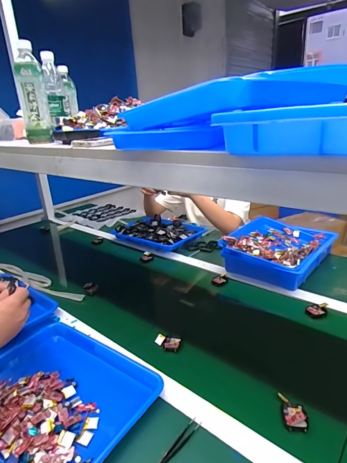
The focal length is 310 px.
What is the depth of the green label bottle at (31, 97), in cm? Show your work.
Endpoints: (21, 39), (41, 143)
Actual span ≈ 25.1 cm
Span in pixels = √((41 - 21)² + (143 - 39)²) = 106 px
Depth = focal length · actual span / span in pixels = 310 · 25.1 / 106 = 73.4 cm
